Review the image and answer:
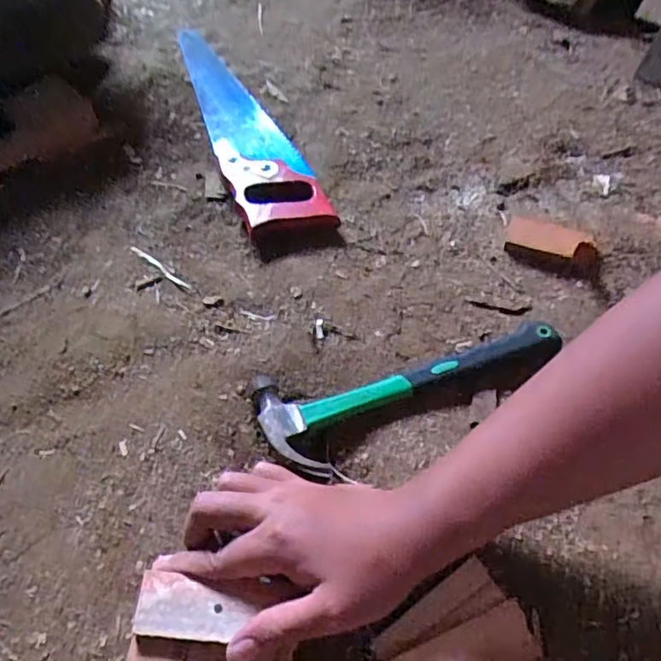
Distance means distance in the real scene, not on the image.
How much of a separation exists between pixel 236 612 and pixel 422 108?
0.61 m

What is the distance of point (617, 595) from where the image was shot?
38.8cm

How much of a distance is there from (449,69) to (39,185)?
1.732 ft

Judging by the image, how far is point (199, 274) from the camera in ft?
1.80

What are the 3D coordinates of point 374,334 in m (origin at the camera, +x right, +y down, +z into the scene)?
(0.039, 0.003, 0.507)

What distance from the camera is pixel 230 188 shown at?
1.977 feet

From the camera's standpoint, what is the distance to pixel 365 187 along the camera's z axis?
62.7cm

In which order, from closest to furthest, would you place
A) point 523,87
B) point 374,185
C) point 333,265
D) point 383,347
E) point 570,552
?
point 570,552
point 383,347
point 333,265
point 374,185
point 523,87

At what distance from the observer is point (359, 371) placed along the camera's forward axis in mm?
486

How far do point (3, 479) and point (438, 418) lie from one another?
1.095 ft

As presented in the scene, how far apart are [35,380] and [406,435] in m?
0.31

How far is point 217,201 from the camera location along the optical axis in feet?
1.98

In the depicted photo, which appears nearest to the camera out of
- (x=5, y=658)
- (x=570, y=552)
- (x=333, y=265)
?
(x=5, y=658)

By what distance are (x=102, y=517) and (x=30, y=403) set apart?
4.76 inches

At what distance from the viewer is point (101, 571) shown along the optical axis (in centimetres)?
38.9

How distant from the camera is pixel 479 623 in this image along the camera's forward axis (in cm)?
36.5

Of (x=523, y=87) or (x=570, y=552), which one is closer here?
(x=570, y=552)

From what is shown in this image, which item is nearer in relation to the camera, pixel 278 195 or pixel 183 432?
pixel 183 432

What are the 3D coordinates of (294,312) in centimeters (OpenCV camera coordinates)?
(-3.3, -1.7, 51.9)

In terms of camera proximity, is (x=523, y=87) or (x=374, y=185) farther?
(x=523, y=87)

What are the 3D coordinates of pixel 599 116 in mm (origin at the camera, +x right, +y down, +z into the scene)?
(334, -265, 711)

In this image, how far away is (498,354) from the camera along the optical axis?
47.4 centimetres

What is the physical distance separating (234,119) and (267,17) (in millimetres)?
301
